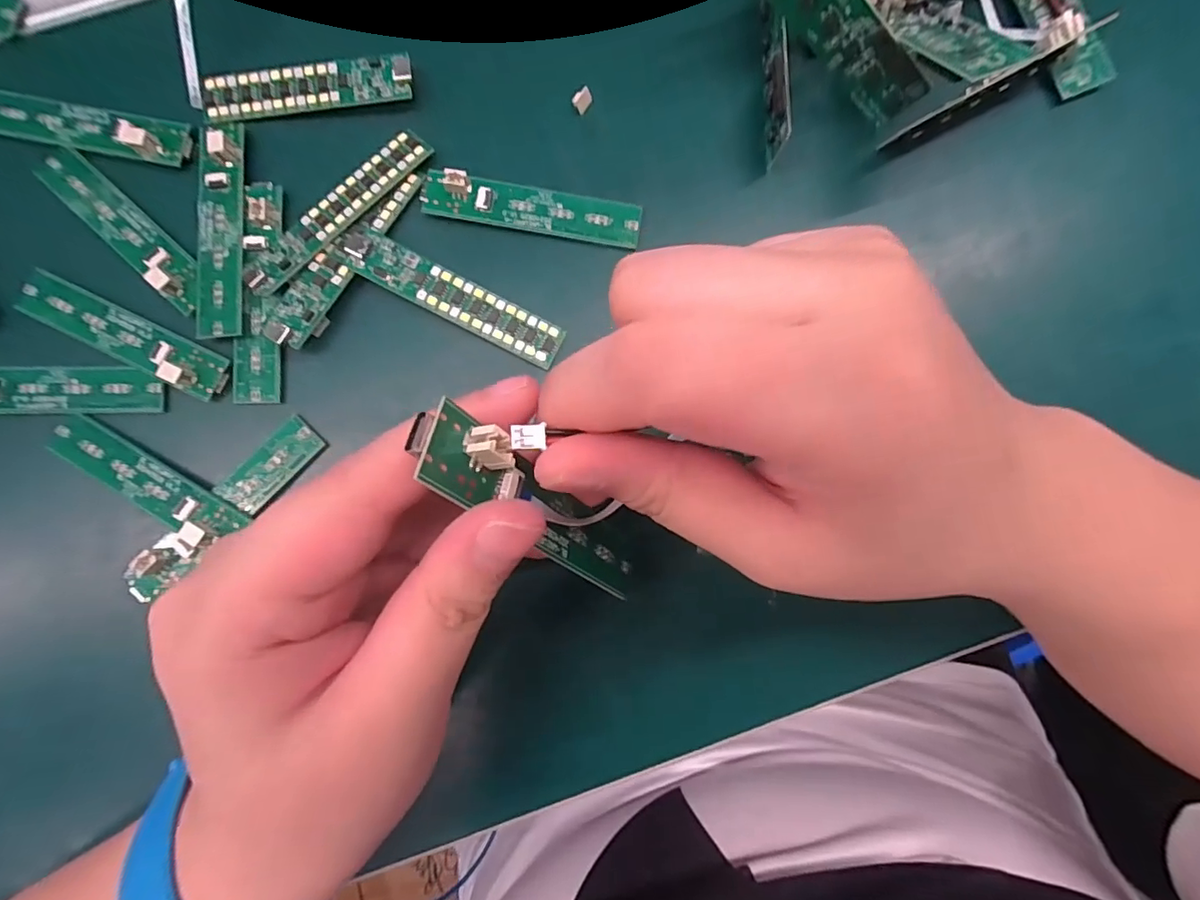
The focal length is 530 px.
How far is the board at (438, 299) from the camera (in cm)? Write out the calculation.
Opposite edges: (338, 239), (557, 354)
Physical span ≈ 9.2 cm
Apparent span = √((557 - 338)² + (354 - 239)²) = 247 px
Depth = focal length · physical span / apparent span = 530 · 9.2 / 247 = 19.7 cm
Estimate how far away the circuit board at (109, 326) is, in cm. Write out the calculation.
Opposite edges: (22, 286), (226, 384)
Physical span ≈ 8.2 cm
Apparent span = √((226 - 22)² + (384 - 286)²) = 226 px
Depth = focal length · physical span / apparent span = 530 · 8.2 / 226 = 19.2 cm
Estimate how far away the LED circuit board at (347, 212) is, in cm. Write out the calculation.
Opposite edges: (245, 285), (425, 142)
Physical span ≈ 8.6 cm
Apparent span = √((425 - 245)² + (285 - 142)²) = 230 px
Depth = focal length · physical span / apparent span = 530 · 8.6 / 230 = 19.8 cm
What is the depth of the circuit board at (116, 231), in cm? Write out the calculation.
Opposite edges: (47, 155), (196, 299)
Physical span ≈ 7.7 cm
Apparent span = √((196 - 47)² + (299 - 155)²) = 207 px
Depth = focal length · physical span / apparent span = 530 · 7.7 / 207 = 19.7 cm
